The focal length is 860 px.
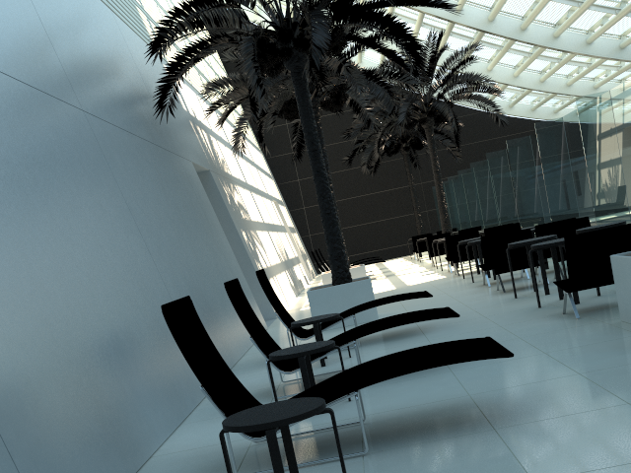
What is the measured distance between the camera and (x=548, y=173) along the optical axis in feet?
51.7

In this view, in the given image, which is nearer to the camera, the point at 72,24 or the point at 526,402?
the point at 526,402

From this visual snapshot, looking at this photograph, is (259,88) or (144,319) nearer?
(144,319)

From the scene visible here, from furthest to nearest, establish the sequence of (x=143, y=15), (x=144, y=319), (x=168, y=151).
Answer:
1. (x=143, y=15)
2. (x=168, y=151)
3. (x=144, y=319)

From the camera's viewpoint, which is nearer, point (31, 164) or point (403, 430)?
point (403, 430)

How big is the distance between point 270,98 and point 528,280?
6540 mm

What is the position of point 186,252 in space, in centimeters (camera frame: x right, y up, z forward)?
(-169, -23, 1139)

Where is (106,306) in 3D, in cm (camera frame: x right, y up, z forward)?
(-171, -58, 705)

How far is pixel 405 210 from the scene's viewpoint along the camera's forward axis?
3818 cm

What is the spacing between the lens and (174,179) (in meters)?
13.0

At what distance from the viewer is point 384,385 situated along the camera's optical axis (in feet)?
24.3

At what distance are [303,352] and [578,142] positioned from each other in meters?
9.77

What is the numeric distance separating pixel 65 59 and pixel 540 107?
100 ft

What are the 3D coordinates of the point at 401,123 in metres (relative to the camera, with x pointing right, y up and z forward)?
(2.62, 3.37, 26.72)

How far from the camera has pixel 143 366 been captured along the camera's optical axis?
726cm

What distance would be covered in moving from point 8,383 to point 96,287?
2.34 m

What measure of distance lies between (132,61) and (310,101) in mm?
2972

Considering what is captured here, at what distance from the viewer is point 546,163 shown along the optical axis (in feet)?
51.7

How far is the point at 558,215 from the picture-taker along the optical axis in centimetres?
1575

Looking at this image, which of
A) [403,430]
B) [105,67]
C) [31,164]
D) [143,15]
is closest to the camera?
[403,430]

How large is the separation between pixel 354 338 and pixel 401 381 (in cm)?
62

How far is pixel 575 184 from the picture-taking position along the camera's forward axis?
15.7 metres

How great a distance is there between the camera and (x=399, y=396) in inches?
266
